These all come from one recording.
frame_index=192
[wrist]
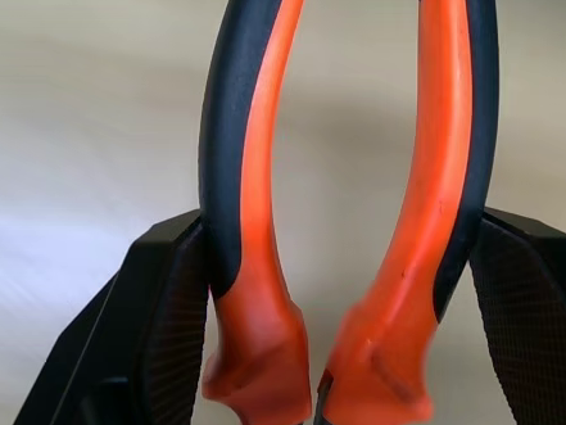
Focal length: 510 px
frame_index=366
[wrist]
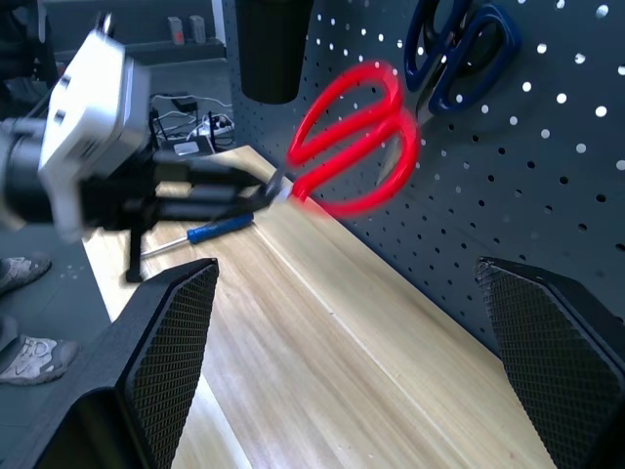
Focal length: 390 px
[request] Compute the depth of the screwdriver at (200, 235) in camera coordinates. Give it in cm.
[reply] Around 47.7 cm
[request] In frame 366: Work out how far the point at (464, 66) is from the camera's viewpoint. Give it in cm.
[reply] Around 26.4 cm
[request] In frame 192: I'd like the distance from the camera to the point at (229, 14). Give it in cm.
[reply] Around 8.0 cm
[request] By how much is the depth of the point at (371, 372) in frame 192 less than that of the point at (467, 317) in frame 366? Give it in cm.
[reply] 28.4 cm
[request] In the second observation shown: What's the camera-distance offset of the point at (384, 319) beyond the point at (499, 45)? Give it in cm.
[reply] Around 14.8 cm
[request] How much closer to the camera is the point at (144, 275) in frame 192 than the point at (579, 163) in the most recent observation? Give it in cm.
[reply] 16.1 cm
